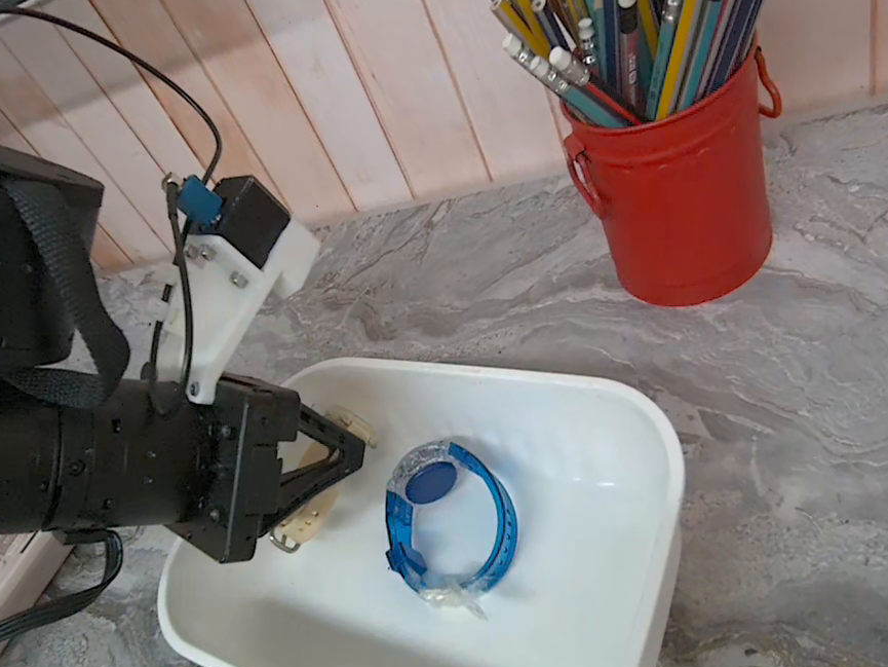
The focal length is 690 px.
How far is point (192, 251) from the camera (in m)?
0.283
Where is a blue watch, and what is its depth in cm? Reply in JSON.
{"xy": [429, 468], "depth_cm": 36.7}
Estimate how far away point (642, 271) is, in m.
0.400
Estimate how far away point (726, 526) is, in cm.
31.7
